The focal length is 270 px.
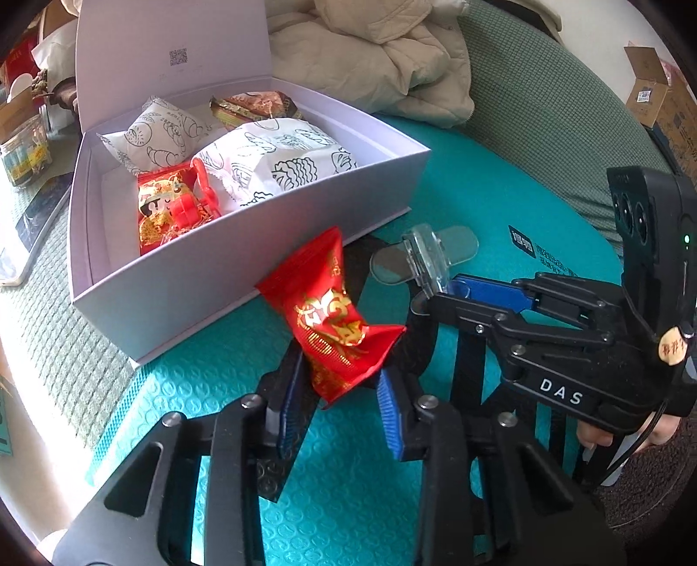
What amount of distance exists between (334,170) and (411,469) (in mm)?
181

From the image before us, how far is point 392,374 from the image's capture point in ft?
0.309

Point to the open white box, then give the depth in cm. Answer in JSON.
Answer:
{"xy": [183, 282], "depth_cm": 9.6}

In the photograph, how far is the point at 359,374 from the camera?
0.103 metres

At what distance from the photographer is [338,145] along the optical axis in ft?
0.549

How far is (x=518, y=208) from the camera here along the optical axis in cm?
30.5

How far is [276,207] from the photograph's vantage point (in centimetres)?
10.8

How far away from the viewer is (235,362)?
4.67 inches

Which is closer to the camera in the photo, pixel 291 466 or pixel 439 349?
pixel 291 466

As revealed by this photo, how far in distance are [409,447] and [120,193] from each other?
0.261 m

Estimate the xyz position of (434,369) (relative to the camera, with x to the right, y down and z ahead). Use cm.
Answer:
(5.5, 5.3, 14.4)

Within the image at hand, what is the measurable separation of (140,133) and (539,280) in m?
0.302

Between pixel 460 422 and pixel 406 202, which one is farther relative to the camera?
pixel 406 202

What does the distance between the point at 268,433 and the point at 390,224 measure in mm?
175

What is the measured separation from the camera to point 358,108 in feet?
1.053

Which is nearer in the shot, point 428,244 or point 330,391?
point 330,391

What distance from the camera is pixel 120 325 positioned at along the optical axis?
3.16 inches

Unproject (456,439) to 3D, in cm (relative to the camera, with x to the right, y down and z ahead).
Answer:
(3.1, 4.3, 5.8)
